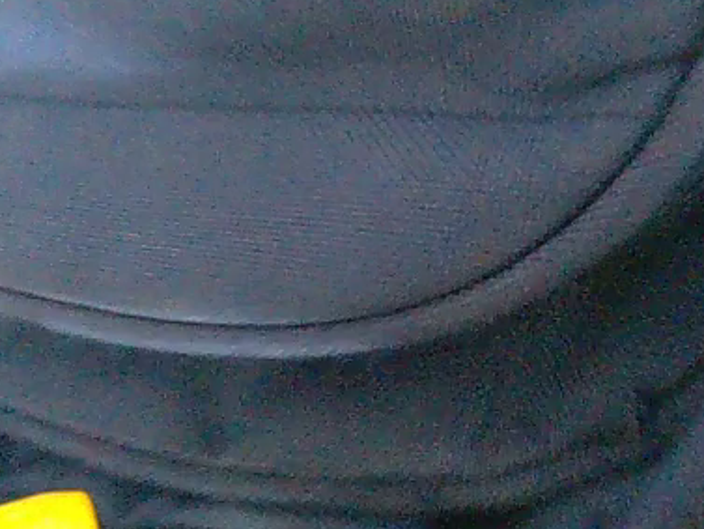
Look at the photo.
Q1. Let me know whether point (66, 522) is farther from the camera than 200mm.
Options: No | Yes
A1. No

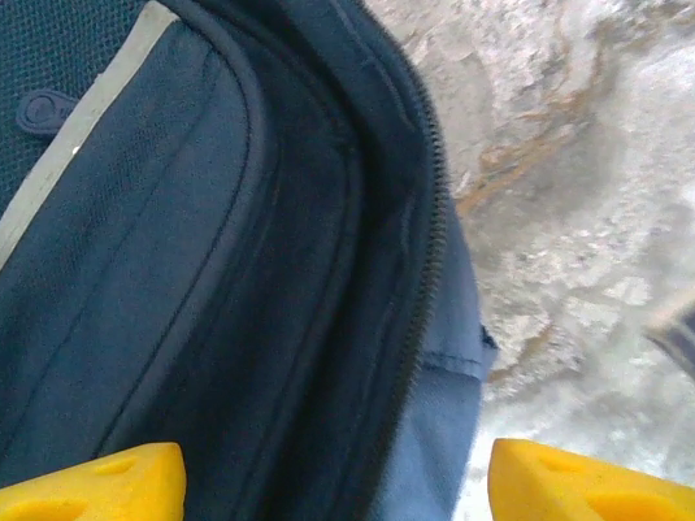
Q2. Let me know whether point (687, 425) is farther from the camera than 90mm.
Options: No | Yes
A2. Yes

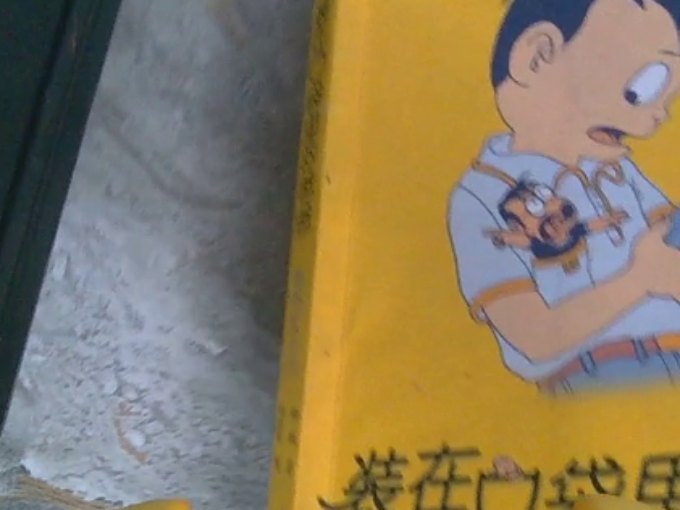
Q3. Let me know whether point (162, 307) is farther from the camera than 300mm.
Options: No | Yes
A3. No

